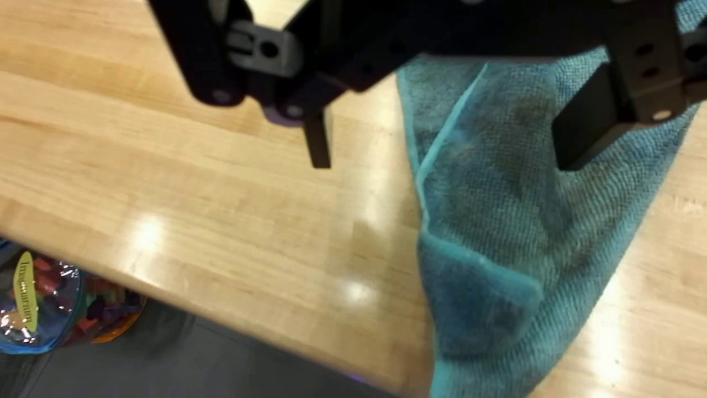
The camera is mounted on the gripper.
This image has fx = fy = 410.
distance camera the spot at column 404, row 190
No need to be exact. 20 cm
